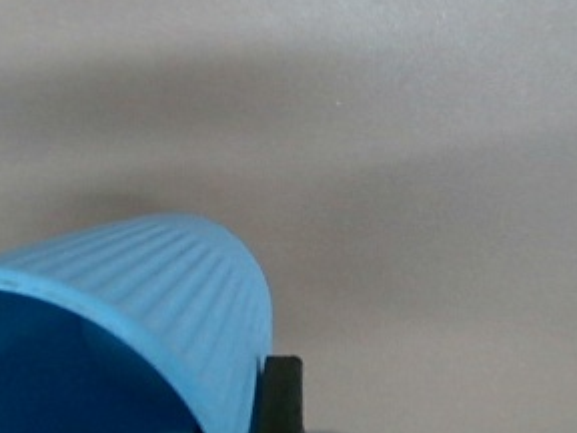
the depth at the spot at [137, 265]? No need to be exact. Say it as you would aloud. Eighteen centimetres.
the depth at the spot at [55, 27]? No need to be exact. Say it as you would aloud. Twenty-eight centimetres.
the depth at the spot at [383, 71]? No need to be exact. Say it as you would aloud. Twenty-eight centimetres.
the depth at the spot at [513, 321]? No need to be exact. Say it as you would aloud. Thirty centimetres.
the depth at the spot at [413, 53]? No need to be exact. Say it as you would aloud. Twenty-eight centimetres.
